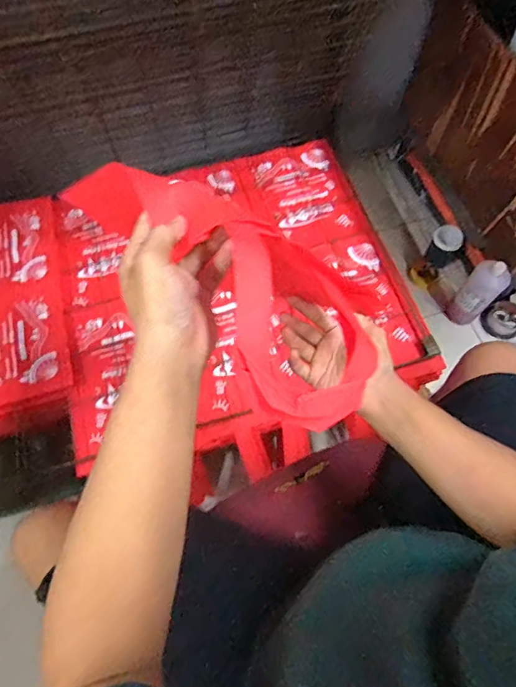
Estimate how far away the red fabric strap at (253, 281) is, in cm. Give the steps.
Edges: (111, 163), (355, 411)
Actual size ≈ 25.9 cm
Size in the image = √((355 - 111)² + (411 - 163)²) = 348 px
Focal length ≈ 450 px
Distance from the camera = focal length · actual size / size in the image = 450 · 25.9 / 348 = 33.5 cm
